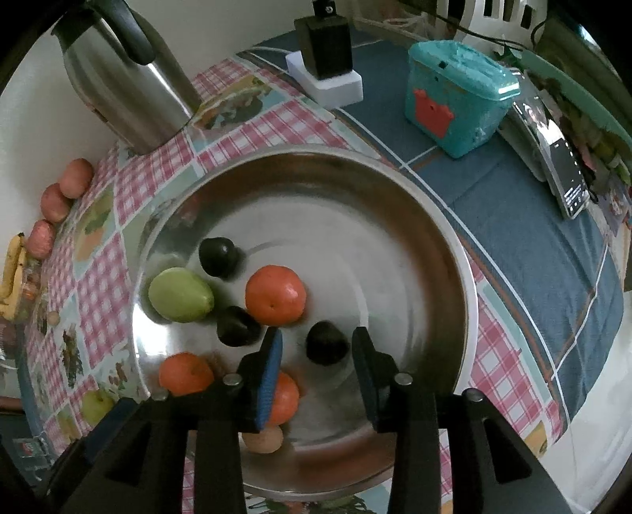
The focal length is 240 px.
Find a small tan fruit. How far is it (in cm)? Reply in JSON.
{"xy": [263, 441], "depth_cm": 12.1}
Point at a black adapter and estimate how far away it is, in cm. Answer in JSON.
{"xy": [328, 67], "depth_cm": 16.8}
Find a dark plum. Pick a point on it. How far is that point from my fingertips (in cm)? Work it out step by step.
Where the fingertips would meet: at (316, 338), depth ≈ 12.9 cm
Dark plum: at (327, 343), depth ≈ 13.2 cm
Forward = object depth − fingertip depth = 13.2 − 12.9 = 0.3 cm
Right of the fingertips ≈ 0.6 cm
Down from the fingertips ≈ 0.4 cm
Distance = √(forward² + right² + down²) = √(0.3² + 0.6² + 0.4²) = 0.8 cm
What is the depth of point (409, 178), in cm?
17.4
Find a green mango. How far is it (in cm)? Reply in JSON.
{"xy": [181, 295], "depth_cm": 14.3}
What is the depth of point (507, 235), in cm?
14.9
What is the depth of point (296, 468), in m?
0.118
